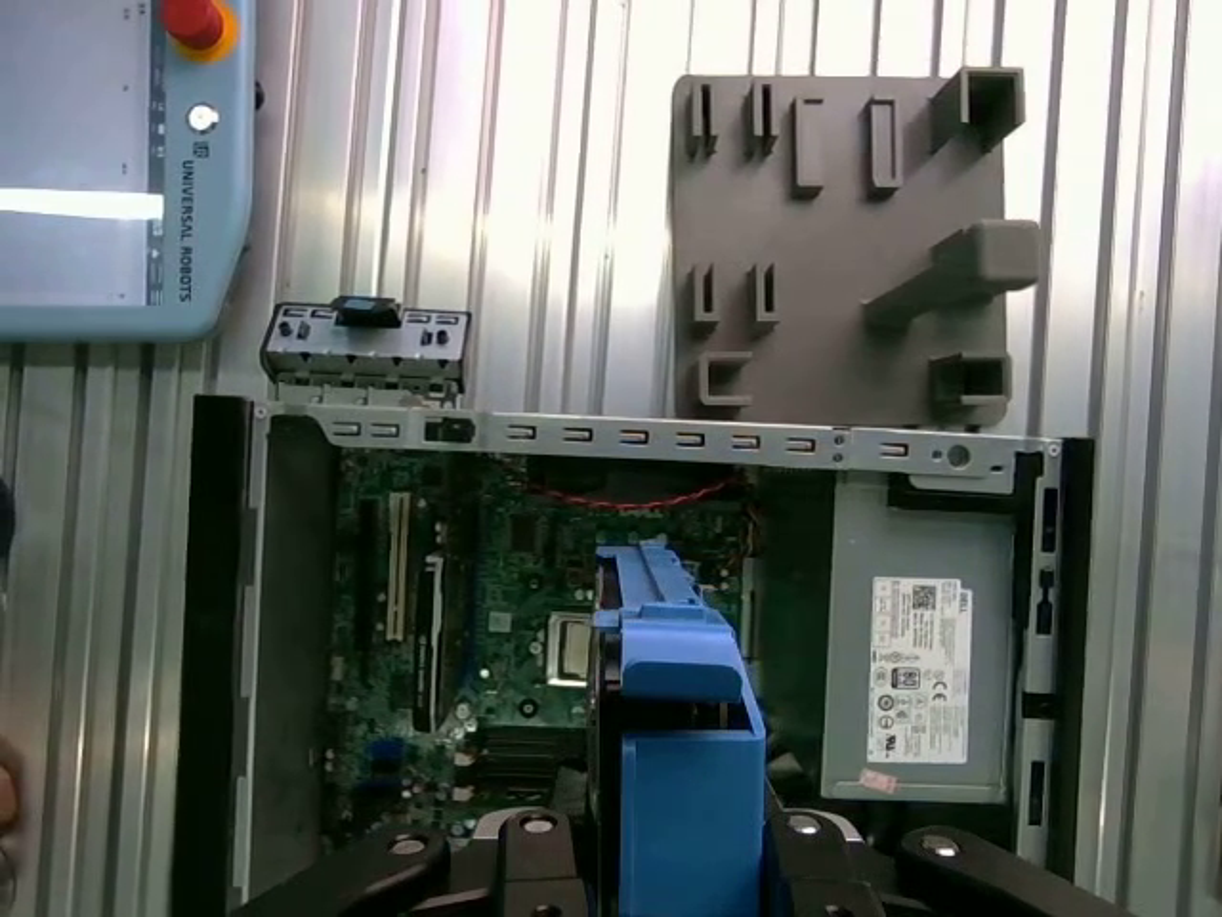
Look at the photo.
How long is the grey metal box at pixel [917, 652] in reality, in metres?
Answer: 0.121 metres
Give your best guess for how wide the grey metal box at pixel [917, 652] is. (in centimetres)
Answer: 7.8 centimetres
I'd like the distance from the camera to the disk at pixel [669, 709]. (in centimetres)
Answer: 11.0 centimetres
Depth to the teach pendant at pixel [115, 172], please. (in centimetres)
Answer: 42.9 centimetres
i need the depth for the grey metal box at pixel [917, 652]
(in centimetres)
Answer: 31.5 centimetres
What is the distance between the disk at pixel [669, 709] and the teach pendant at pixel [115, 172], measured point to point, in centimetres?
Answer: 48.0 centimetres
